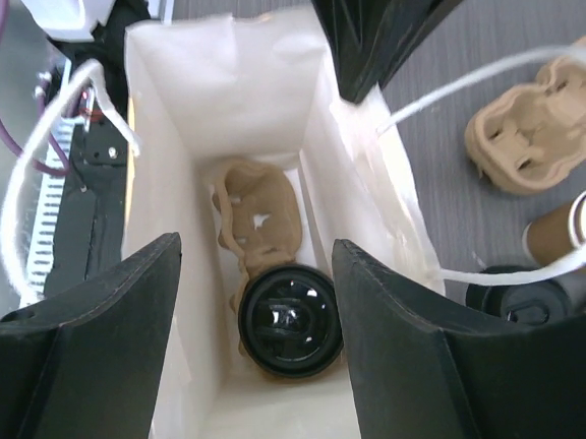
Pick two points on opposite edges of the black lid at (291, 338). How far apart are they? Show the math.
Actual size: about 8.6 cm
Endpoints: (278, 266), (299, 377)
Size in pixels = sqrt((299 - 278)^2 + (377 - 266)^2) = 113 px
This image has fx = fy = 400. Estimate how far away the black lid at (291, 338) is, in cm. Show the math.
Depth = focal length * actual size / size in pixels = 400 * 8.6 / 113 = 30.4 cm
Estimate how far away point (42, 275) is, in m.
0.434
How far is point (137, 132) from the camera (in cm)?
20.2
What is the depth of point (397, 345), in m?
0.080
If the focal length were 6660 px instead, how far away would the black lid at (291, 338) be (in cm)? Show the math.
Depth = focal length * actual size / size in pixels = 6660 * 8.6 / 113 = 506.9 cm
